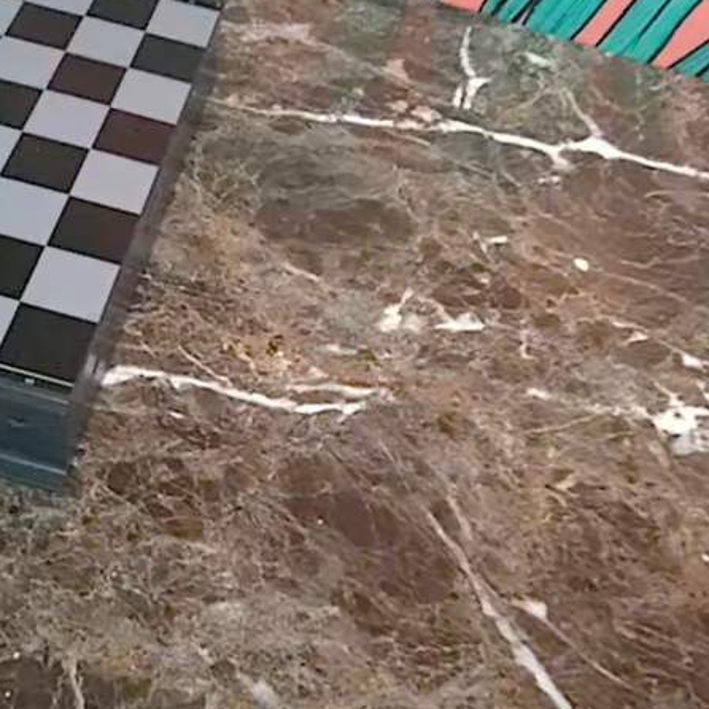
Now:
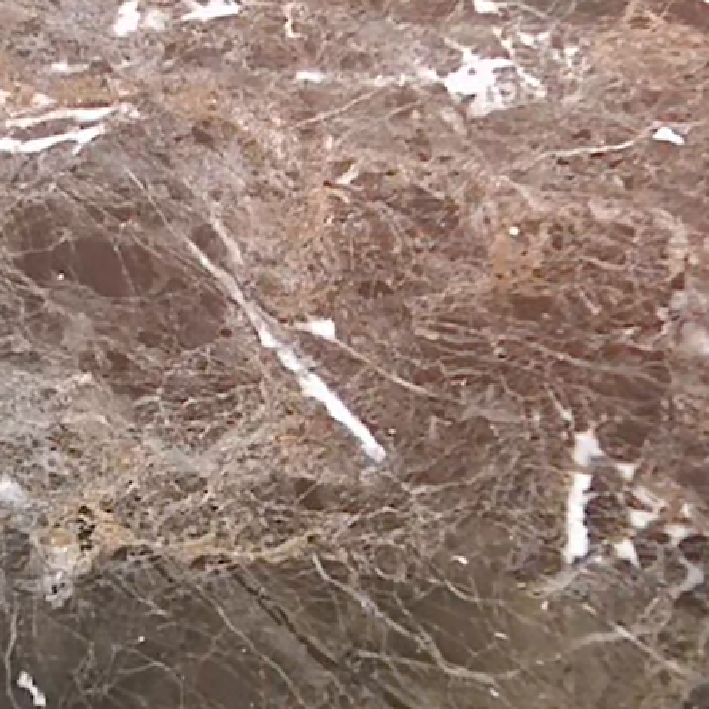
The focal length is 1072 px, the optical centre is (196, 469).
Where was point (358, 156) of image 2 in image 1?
[575, 468]
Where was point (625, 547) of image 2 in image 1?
out of view
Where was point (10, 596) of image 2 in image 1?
out of view
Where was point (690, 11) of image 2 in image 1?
out of view
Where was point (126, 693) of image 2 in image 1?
out of view
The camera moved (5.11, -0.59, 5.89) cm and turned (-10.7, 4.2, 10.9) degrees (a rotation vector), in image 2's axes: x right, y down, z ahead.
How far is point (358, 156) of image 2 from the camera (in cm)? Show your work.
In image 1: (575, 468)
Lens distortion: small, but non-square pixels can throw off triangulation
Depth ≈ 33.8 cm
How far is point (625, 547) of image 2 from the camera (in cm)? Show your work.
In image 1: out of view, so can't triangulate
Depth ≈ 28.3 cm
